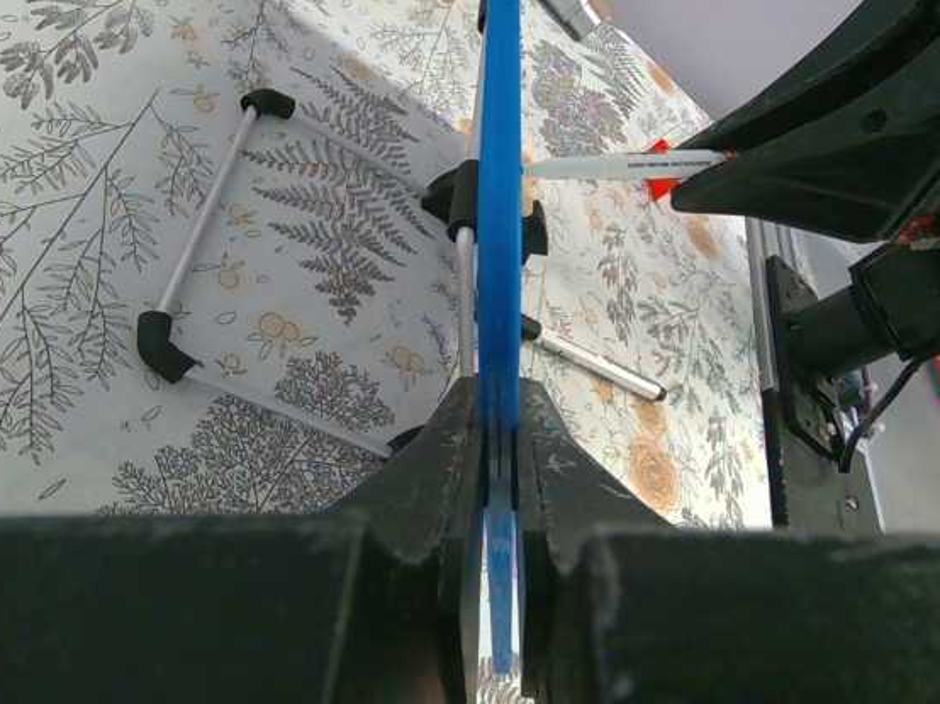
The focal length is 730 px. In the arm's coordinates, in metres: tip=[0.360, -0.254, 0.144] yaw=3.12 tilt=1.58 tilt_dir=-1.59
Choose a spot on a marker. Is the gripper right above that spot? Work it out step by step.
Marker: at (682, 162)
Going straight down, the gripper lands at: (239, 579)
Gap right in the image ≈ 0.081 m
Gap up in the image ≈ 0.133 m
Image right, in the arm's axes = (cos(yaw), sin(yaw)) = (cos(3.12), sin(3.12)) = (-1.000, 0.022)
Image up, in the arm's axes = (-sin(yaw), cos(yaw)) = (-0.022, -1.000)
Move = gap right × image right + gap up × image up = 0.081 × (-1.000, 0.022) + 0.133 × (-0.022, -1.000) = (-0.084, -0.131) m
New position = tip + move = (0.360, -0.254) + (-0.084, -0.131) = (0.276, -0.385) m
Distance to move = √((-0.084)² + (-0.131)²) = 0.156 m
Lined up (within 0.02 m)? 0.156 ≥ 0.02, so no
